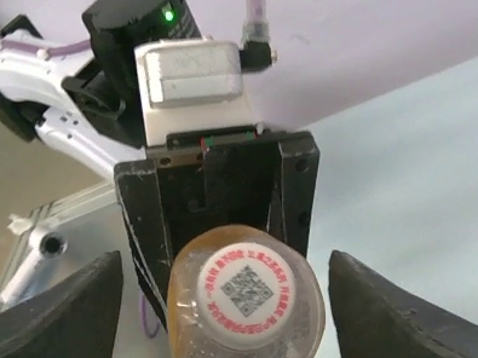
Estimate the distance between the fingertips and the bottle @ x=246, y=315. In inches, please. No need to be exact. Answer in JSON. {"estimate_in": 1}
